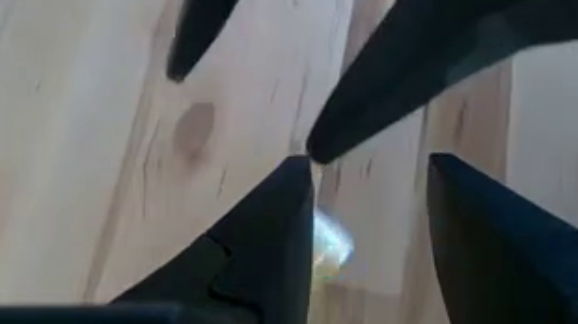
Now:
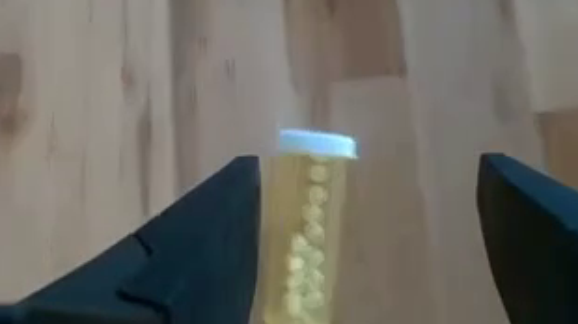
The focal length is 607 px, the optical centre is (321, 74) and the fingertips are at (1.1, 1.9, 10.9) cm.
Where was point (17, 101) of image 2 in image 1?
[204, 144]
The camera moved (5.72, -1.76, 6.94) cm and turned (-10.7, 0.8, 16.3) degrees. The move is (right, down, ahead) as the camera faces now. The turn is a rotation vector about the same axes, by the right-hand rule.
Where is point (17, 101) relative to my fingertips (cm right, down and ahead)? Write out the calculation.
Match in image 1: (204, 144)
Lens distortion: small
Corrected for the turn = (204, 144) rotated by (10.7, -0.8, -16.3) degrees = (205, 63)
Shift in x = 205 - 17 = 188 px
Pixels from centre = 205 - 321 = -116 px
Depth = (focal length * move right - pixels from centre * move ahead) / shift = (607 * 5.72 - (-116) * 6.94) / 188 = (3472.04 - (-805.04)) / 188 = 4277.08 / 188 = 22.8 cm
Right of the camera = (x - centre x) * depth / focal length = (17 - 321) * 22.8 / 607 = -11.4 cm
Down from the camera = (y - centre y) * depth / focal length = (101 - 74) * 22.8 / 607 = 1.0 cm
From the fingertips = (right, down, depth) - fingertips = (-11.4, 1.0, 22.8) - (1.1, 1.9, 10.9) = (-12.5, -0.9, 11.9) cm
Between the fingers? no
